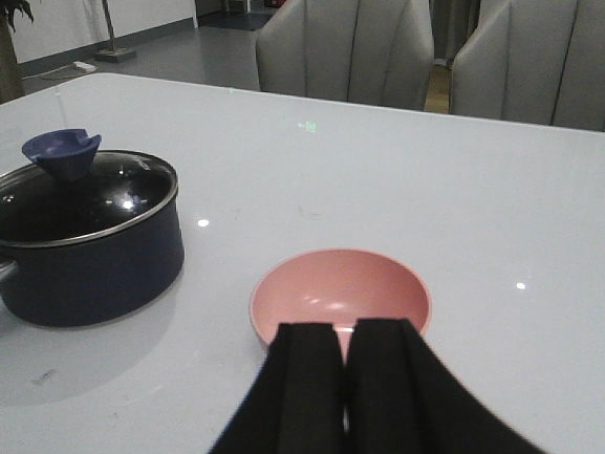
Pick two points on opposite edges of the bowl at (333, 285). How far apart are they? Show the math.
Physical span ~ 13.2 cm
Edges: (251, 301), (430, 301)
Span in the image = 430 - 251 = 179 px
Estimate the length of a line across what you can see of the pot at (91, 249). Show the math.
Physical span ~ 15.8 cm
Edges: (92, 137), (92, 323)
Span in the image = 323 - 137 = 186 px
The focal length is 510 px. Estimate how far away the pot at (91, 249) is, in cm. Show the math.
Distance from the camera = focal length * physical span / span in the image = 510 * 15.8 / 186 = 43.3 cm
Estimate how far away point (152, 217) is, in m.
0.43
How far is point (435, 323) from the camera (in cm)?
44.4
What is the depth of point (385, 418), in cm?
8.4
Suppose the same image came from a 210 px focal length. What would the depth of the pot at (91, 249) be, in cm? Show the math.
Distance from the camera = focal length * physical span / span in the image = 210 * 15.8 / 186 = 17.8 cm
